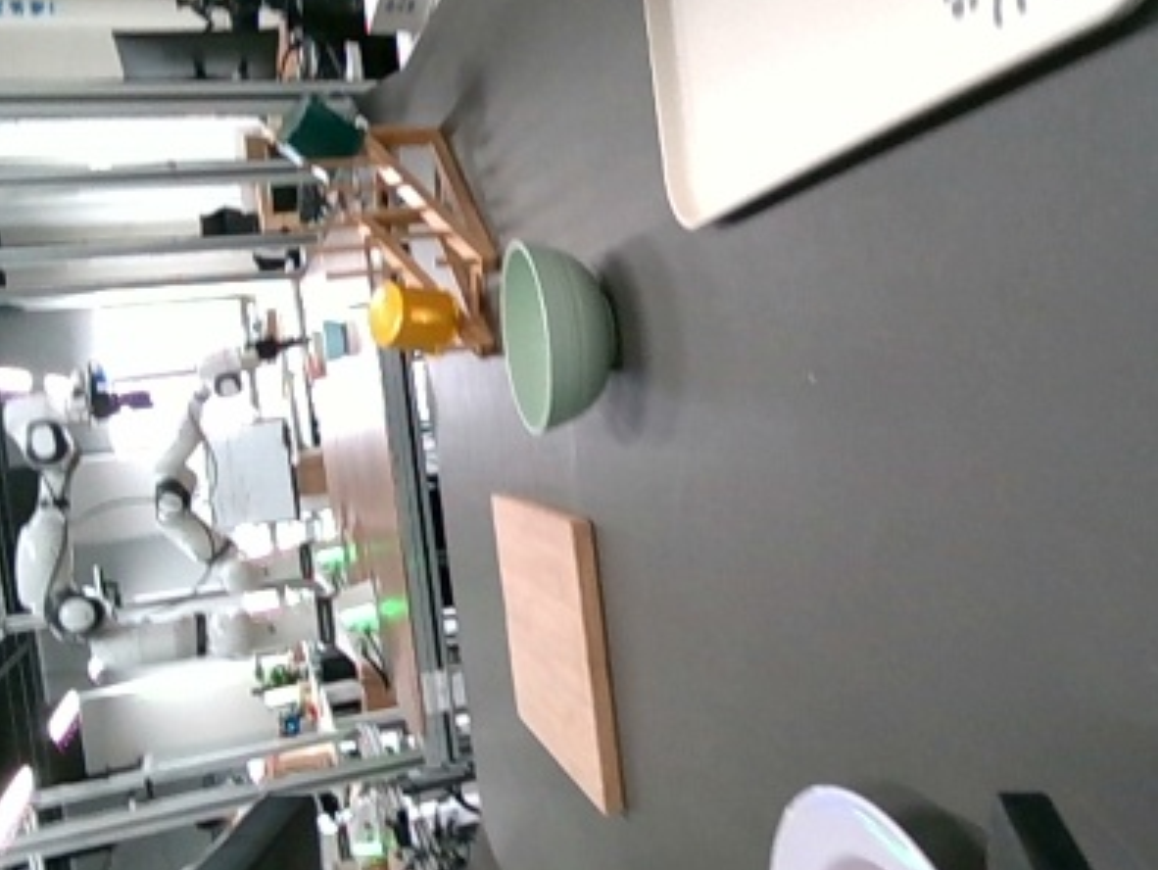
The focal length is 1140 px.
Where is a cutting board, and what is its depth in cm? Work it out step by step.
Position in the image: (545, 545)
Edge pixels: (541, 507), (574, 781)
Span in pixels = sqrt((574 - 541)^2 + (781 - 507)^2) = 276 px
Real span ≈ 24.3 cm
Distance = focal length * real span / span in pixels = 1140 * 24.3 / 276 = 100.4 cm
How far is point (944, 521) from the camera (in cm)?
43.3
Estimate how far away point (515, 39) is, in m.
0.947
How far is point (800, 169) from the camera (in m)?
0.487
